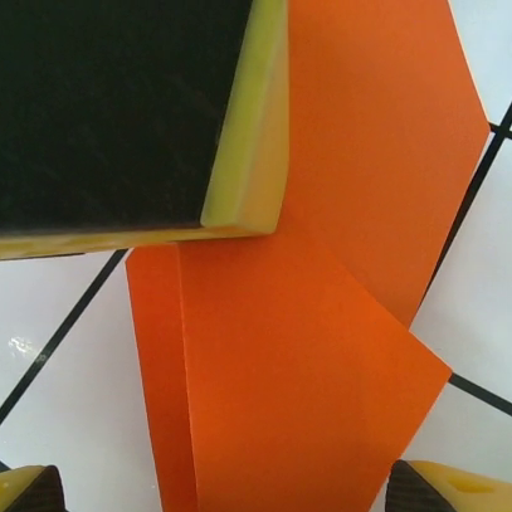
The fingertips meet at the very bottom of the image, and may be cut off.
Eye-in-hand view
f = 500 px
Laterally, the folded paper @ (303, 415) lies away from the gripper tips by 1.6 cm right.
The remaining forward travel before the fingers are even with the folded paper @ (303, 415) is 1.1 cm.
